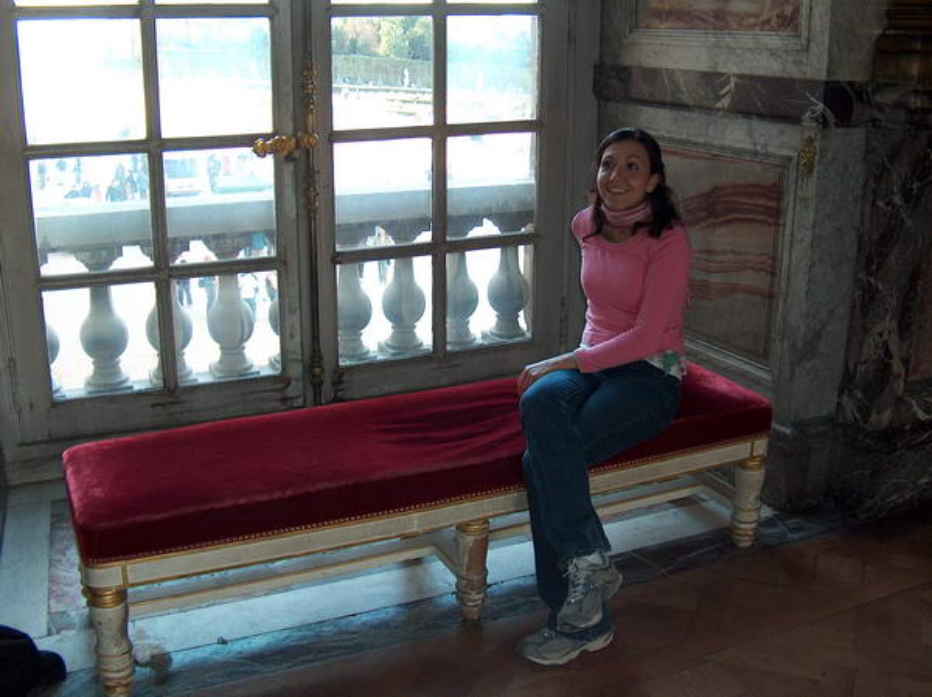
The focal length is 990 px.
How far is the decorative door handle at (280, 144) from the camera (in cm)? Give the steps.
Opposite edges: (251, 149), (318, 141)
Actual size ~ 24.7 cm
Size in the image = sqrt((318 - 251)**2 + (149 - 141)**2) = 67 px
Depth = focal length * actual size / size in the image = 990 * 24.7 / 67 = 365.0 cm
